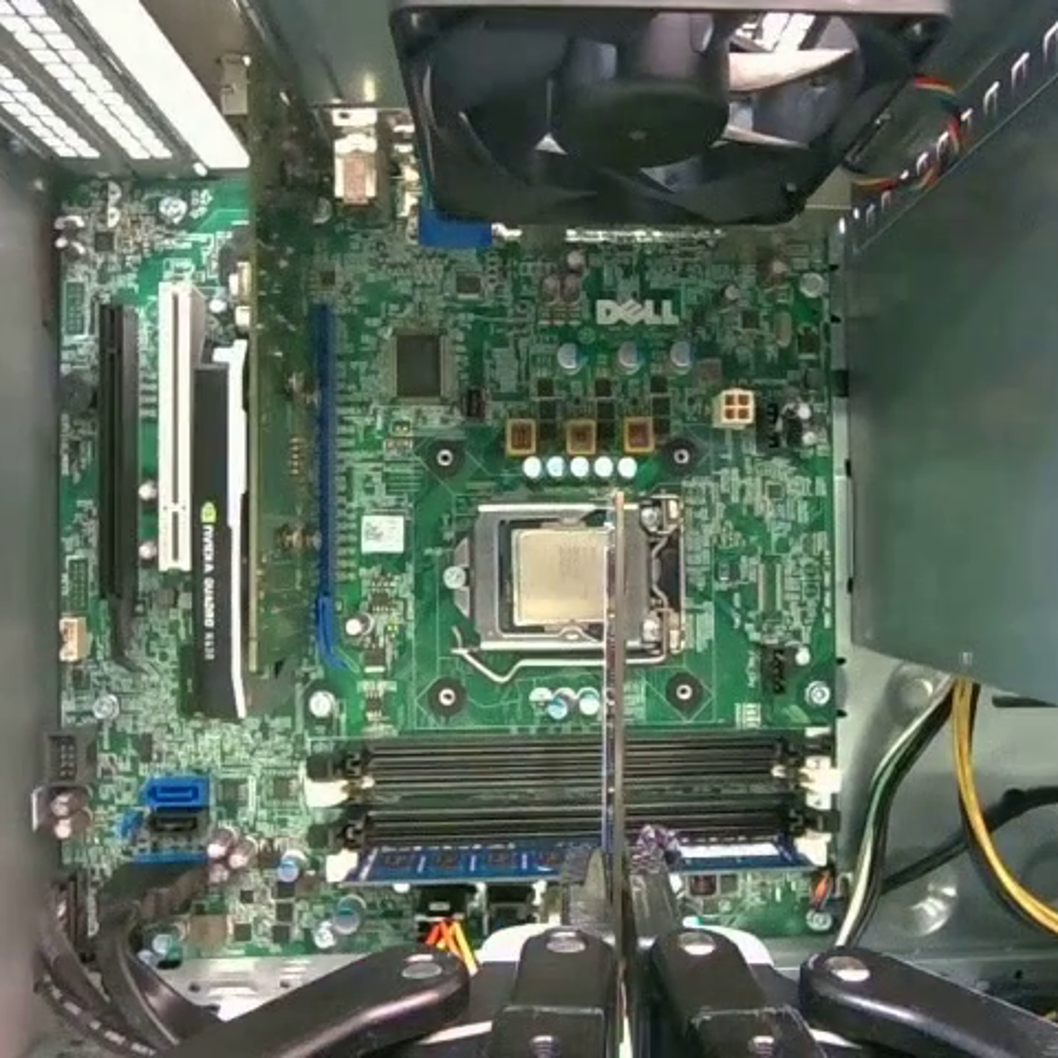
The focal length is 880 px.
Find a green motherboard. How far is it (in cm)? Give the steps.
Location: (358, 644)
Opposite edges: (62, 521), (831, 531)
Span in pixels = √((831 - 62)² + (531 - 521)²) = 769 px
Physical span ≈ 24.1 cm
Distance from the camera = focal length · physical span / span in pixels = 880 · 24.1 / 769 = 27.6 cm
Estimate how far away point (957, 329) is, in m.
0.218
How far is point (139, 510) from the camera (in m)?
0.264
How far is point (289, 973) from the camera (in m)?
0.269
